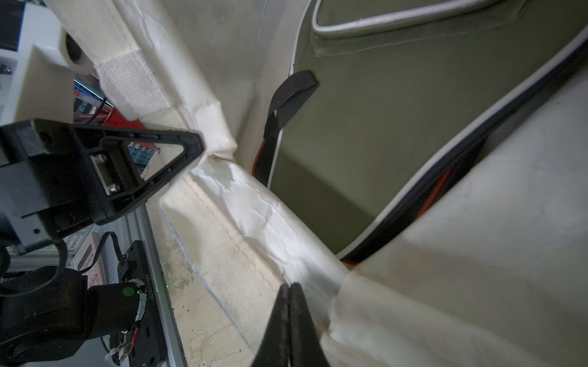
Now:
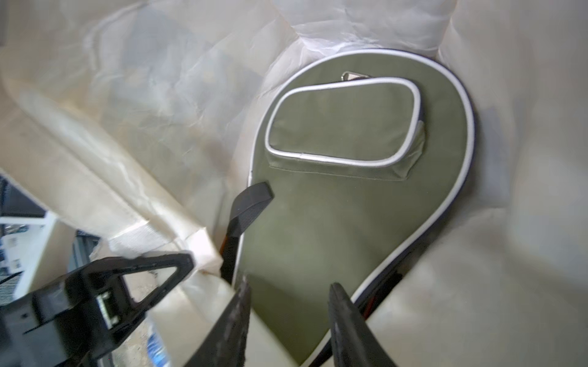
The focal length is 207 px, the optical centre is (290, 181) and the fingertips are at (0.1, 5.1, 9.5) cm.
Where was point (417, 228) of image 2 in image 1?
[524, 79]
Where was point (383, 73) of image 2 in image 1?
out of view
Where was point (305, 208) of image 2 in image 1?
[359, 89]
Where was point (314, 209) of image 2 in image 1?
[372, 88]
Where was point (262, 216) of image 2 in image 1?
[304, 108]
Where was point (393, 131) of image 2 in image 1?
out of view
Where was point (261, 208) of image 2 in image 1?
[303, 98]
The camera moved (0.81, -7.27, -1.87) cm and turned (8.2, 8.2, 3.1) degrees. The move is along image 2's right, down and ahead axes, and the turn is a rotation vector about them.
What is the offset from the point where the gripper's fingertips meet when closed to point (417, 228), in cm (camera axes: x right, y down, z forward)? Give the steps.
In image 1: (524, 79)
Lens distortion: small
Corrected for the turn = (524, 79) rotated by (-8.2, -8.2, -3.1) degrees = (452, 114)
Shift in y = 114 - 228 = -114 px
Pixels from centre = 114 - 181 = -67 px
Depth = (focal length × move down - pixels from centre × move ahead) / shift = (207 × (-7.27) - (-67) × (-1.87)) / (-114) = (-1504.89 - 125.29) / (-114) = -1630.18 / (-114) = 14.3 cm
Right of the camera ≈ 8.8 cm
Down from the camera ≈ 3.0 cm
Offset = (right, down, depth) - fingertips = (8.8, 3.0, 14.3) - (0.1, 5.1, 9.5) = (8.7, -2.1, 4.8) cm
If I closed now, would that point be between the fingertips? no
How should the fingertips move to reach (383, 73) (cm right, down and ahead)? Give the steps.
In image 1: out of view, so can't triangulate
Depth ≈ 18.2 cm
Right of the camera ≈ 8.1 cm
Down from the camera ≈ -8.9 cm
Offset = (right, down, depth) - fingertips = (8.1, -8.9, 18.2) - (0.1, 5.1, 9.5) = (8.0, -14.0, 8.7) cm
If I closed now, would that point be between the fingertips? no
